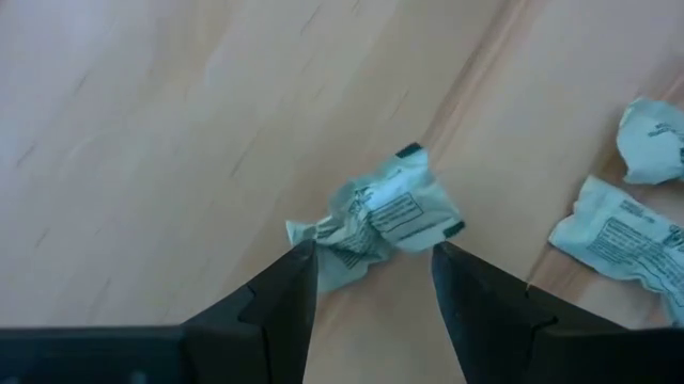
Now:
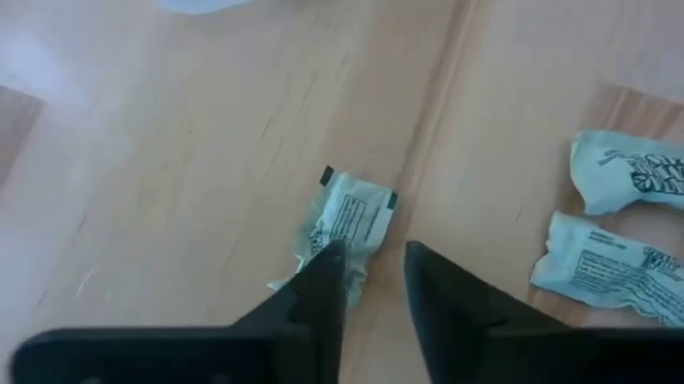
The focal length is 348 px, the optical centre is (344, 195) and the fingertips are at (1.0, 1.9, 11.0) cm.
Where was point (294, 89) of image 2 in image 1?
out of view
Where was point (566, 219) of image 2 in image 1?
[600, 184]
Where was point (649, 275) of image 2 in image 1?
[666, 253]
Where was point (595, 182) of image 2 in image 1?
[641, 152]
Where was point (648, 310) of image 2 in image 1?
[655, 286]
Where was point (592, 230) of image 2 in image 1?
[624, 199]
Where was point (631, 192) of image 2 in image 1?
[675, 167]
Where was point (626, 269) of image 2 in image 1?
[647, 243]
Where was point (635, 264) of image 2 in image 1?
[657, 239]
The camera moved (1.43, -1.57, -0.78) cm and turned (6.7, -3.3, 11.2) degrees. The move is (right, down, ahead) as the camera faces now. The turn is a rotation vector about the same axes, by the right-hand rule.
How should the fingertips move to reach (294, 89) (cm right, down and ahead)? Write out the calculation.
Same point in image 1: out of view, so can't triangulate
Estimated depth ~ 13.0 cm
Right of the camera = (x - centre x) * depth / focal length = (294 - 344) * 13.0 / 348 = -1.9 cm
Down from the camera = (y - centre y) * depth / focal length = (89 - 195) * 13.0 / 348 = -4.0 cm
Offset = (right, down, depth) - fingertips = (-1.9, -4.0, 13.0) - (1.0, 1.9, 11.0) = (-2.9, -5.9, 2.0) cm
Would the fingertips close on that exact spot? no
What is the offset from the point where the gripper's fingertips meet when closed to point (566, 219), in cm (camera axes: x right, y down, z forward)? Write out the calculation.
Same point in image 1: (600, 184)
Lens distortion: small
Without the rotation = (600, 184) rotated by (-6.7, 3.3, -11.2) degrees = (627, 171)
Shift in x = 627 - 566 = 61 px
Pixels from centre = 627 - 344 = 283 px
Depth = (focal length * move right - pixels from centre * move ahead) / shift = (348 * 1.43 - 283 * (-0.78)) / 61 = (497.64 - (-220.74)) / 61 = 718.38 / 61 = 11.8 cm
Right of the camera = (x - centre x) * depth / focal length = (566 - 344) * 11.8 / 348 = 7.5 cm
Down from the camera = (y - centre y) * depth / focal length = (219 - 195) * 11.8 / 348 = 0.8 cm
Offset = (right, down, depth) - fingertips = (7.5, 0.8, 11.8) - (1.0, 1.9, 11.0) = (6.5, -1.1, 0.8) cm
Would the fingertips close on that exact spot? no
